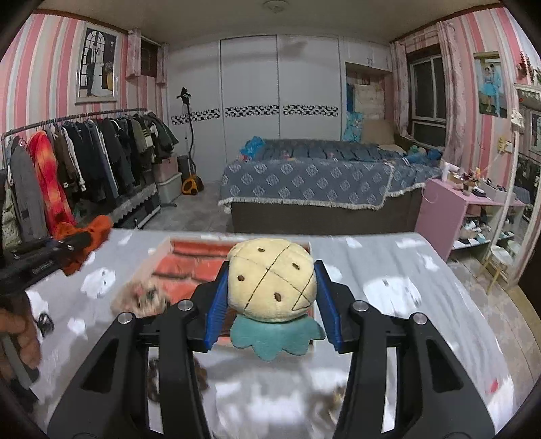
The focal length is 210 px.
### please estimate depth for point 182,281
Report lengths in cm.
That's 37.1 centimeters.

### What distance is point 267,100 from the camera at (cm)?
Close to 301.9 centimeters.

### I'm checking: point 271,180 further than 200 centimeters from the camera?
No.

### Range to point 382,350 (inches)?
It's about 1.9 inches away.

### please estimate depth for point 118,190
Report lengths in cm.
Roughly 158.8 centimeters.

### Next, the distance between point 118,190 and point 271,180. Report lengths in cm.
About 145.1 centimeters, straight-line.

